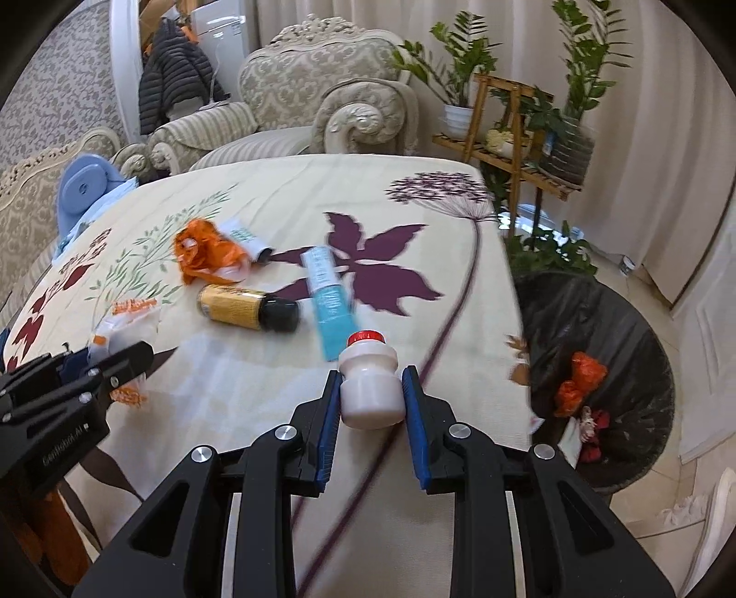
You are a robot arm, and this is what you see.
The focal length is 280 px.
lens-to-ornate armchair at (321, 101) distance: 31.1 inches
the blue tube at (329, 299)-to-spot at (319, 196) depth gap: 4.6 inches
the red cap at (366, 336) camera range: 4.8 inches
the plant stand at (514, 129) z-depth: 25.1 inches
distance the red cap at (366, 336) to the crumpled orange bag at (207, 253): 5.8 inches
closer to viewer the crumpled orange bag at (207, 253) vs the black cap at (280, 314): the black cap
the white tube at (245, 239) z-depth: 8.5 inches
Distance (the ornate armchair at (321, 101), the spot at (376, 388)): 41.0 inches
